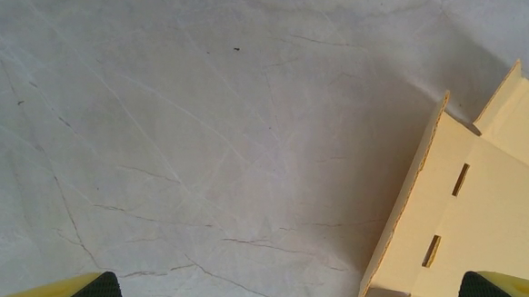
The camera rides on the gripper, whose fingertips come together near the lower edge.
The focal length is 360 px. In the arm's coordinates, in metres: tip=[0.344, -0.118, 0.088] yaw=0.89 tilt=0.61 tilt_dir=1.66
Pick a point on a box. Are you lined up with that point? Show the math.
Box: pixel (504, 201)
Where the gripper would land if lowered vertically: (214, 231)
Gap right in the picture ≈ 0.188 m
Gap up in the picture ≈ 0.000 m
Picture right, in the arm's axes = (cos(yaw), sin(yaw)) = (cos(0.89), sin(0.89)) = (0.629, 0.777)
Picture up, in the arm's axes = (-sin(yaw), cos(yaw)) = (-0.777, 0.629)
Move = gap right · picture right + gap up · picture up = 0.188 · (0.629, 0.777) + 0.000 · (-0.777, 0.629) = (0.118, 0.146) m
Goal = tip + move = (0.344, -0.118) + (0.118, 0.146) = (0.462, 0.028) m
Distance to move = √(0.118² + 0.146²) = 0.188 m
Lined up (within 0.02 m)? 0.188 ≥ 0.02, so no
